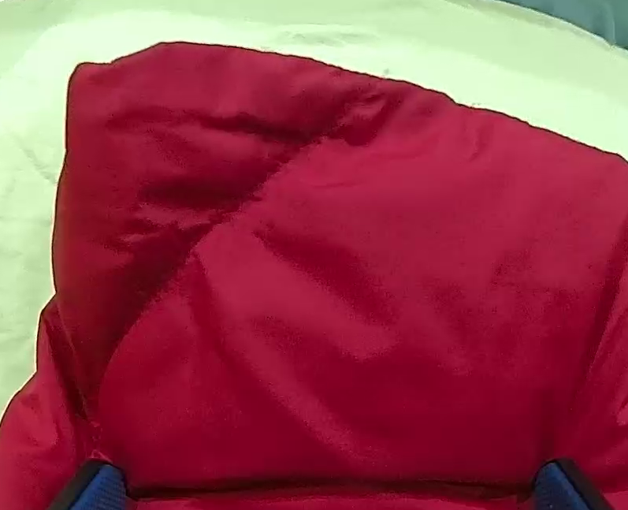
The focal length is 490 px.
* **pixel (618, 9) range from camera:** 12 inches
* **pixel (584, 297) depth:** 5 inches
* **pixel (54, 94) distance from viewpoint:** 10 inches
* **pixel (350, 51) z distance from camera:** 11 inches
